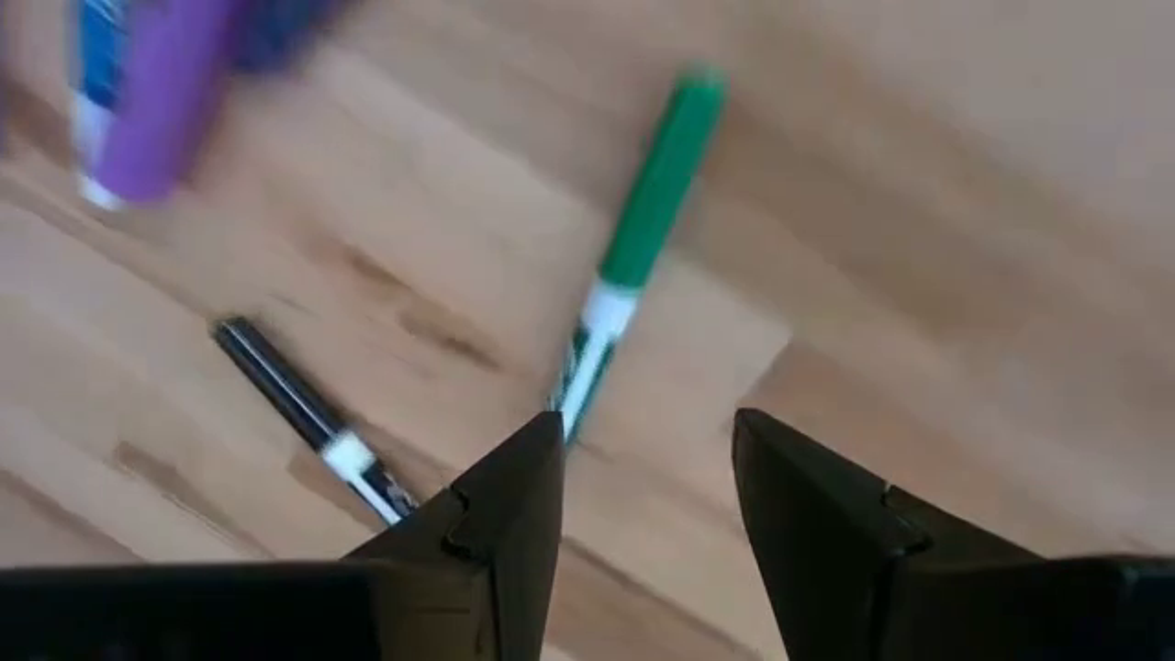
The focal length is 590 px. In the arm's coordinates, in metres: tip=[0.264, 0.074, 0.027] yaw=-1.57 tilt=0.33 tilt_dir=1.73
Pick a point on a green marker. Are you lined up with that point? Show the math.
Green marker: at (632, 239)
Where the gripper would land: (696, 341)
Gap right in the picture ≈ -0.015 m
Gap up in the picture ≈ 0.026 m
Picture right, in the arm's axes = (cos(yaw), sin(yaw)) = (cos(-1.57), sin(-1.57)) = (0.001, -1.000)
Picture up, in the arm's axes = (-sin(yaw), cos(yaw)) = (1.000, 0.001)
Move = gap right × picture right + gap up × picture up = -0.015 × (0.001, -1.000) + 0.026 × (1.000, 0.001) = (0.026, 0.015) m
Target = tip + move = (0.264, 0.074) + (0.026, 0.015) = (0.290, 0.089) m
Length of the move = √(0.026² + 0.015²) = 0.030 m
Lined up (within 0.02 m)? 0.030 ≥ 0.02, so no
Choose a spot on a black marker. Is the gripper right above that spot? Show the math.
Black marker: at (290, 388)
Where the gripper would land: (696, 341)
Gap right in the picture ≈ -0.117 m
Gap up in the picture ≈ -0.026 m
Picture right, in the arm's axes = (cos(yaw), sin(yaw)) = (cos(-1.57), sin(-1.57)) = (0.001, -1.000)
Picture up, in the arm's axes = (-sin(yaw), cos(yaw)) = (1.000, 0.001)
Move = gap right × picture right + gap up × picture up = -0.117 × (0.001, -1.000) + (-0.026) × (1.000, 0.001) = (-0.026, 0.117) m
Target = tip + move = (0.264, 0.074) + (-0.026, 0.117) = (0.238, 0.191) m
Length of the move = √((-0.026)² + 0.117²) = 0.120 m
Lined up (within 0.02 m)? 0.120 ≥ 0.02, so no
